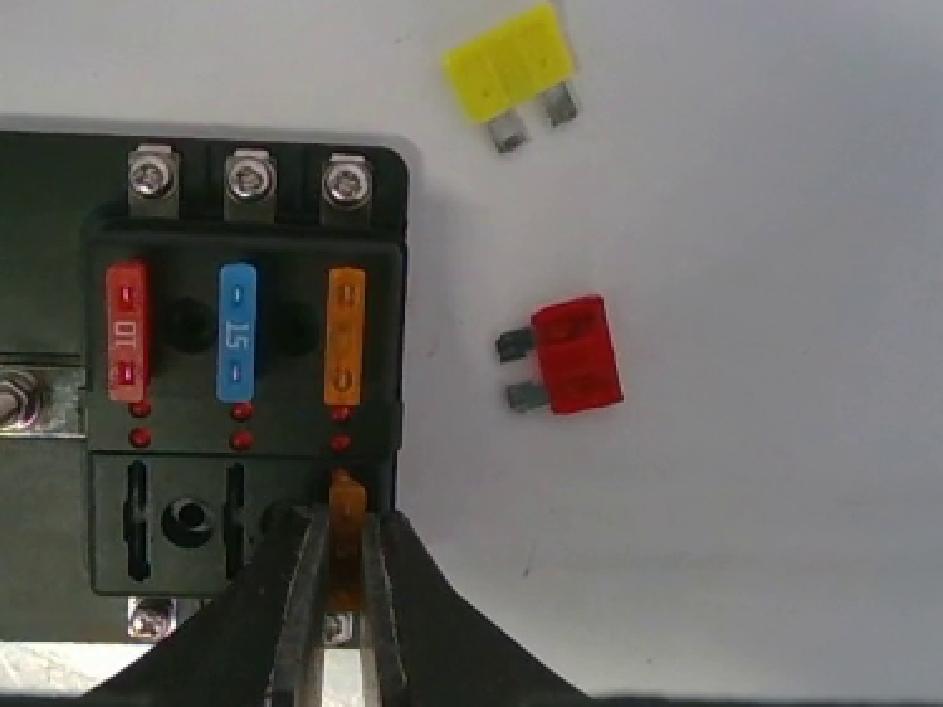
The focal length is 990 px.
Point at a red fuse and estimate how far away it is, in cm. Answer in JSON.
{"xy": [569, 335], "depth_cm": 16.9}
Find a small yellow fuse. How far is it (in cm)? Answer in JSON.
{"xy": [519, 59], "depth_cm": 16.0}
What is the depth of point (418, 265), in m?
0.17
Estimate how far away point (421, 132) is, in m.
0.16
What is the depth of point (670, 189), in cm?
16.6
